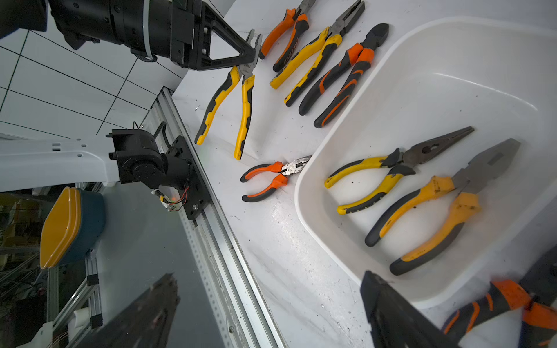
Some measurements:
How far off is the white storage box located at (468, 71) from the fingertips in each gripper direction? Answer in a sentence.
My fingers reach the white storage box located at (468, 71) once I move 0.216 m to the right, 0.086 m up and 0.177 m forward.
Relative to my gripper, is the orange-handled pliers located at (291, 168) on the left or the right? Answer in a sentence.
To center on the orange-handled pliers located at (291, 168), the arm must translate right.
How much does the wrist need to advance for the fingertips to be even with the orange-handled pliers located at (291, 168)? Answer in a sentence.
Along the gripper's pointing direction, the orange-handled pliers located at (291, 168) lies ahead of the fingertips by 0.219 m.
